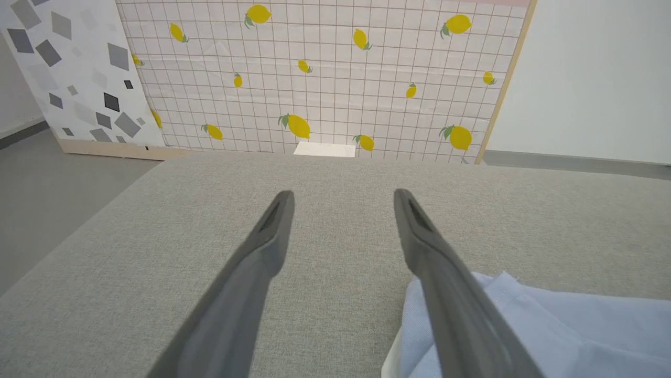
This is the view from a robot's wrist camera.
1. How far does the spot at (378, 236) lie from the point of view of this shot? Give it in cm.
About 28.5 cm
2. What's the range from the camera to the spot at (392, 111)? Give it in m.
About 0.884 m
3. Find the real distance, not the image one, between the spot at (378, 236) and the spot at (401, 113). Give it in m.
About 0.694 m
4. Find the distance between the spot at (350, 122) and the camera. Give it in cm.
About 92.2 cm
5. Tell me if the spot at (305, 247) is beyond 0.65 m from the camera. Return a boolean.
False
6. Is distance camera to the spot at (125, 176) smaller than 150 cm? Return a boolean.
True
